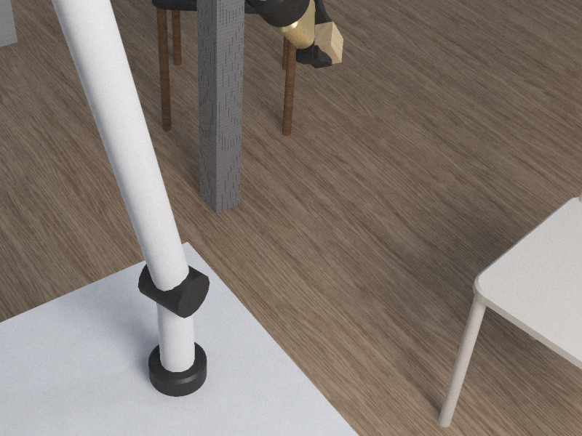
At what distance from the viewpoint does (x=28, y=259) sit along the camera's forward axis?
234.8 cm

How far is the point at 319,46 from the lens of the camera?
3.624 ft

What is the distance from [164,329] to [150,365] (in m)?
0.085

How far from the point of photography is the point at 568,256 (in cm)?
180.7

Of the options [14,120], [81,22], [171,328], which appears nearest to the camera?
[81,22]

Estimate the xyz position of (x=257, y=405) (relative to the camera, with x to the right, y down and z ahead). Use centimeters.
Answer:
(-4.5, 24.8, 116.9)

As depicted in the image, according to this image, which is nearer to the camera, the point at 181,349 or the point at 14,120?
the point at 181,349

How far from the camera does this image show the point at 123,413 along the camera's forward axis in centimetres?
114.7

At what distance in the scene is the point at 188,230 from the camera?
2466mm

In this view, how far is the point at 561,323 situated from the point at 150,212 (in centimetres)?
101.3

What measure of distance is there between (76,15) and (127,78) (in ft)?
0.298

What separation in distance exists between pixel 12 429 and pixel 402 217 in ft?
5.287

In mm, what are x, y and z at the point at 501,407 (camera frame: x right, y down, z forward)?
(496, 446, 2081)

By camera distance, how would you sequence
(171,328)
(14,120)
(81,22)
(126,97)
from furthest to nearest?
(14,120) → (171,328) → (126,97) → (81,22)

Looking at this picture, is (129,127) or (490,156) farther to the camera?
(490,156)

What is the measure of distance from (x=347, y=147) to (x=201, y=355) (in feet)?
5.534

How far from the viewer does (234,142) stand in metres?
2.386

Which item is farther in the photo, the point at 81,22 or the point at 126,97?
the point at 126,97

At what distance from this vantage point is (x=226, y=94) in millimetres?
2264

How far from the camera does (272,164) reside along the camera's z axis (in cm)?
270.4

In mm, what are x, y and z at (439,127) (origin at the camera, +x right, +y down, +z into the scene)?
(488, -297, 2896)

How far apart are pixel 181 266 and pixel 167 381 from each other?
20.3 centimetres

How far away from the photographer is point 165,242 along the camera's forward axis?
975mm
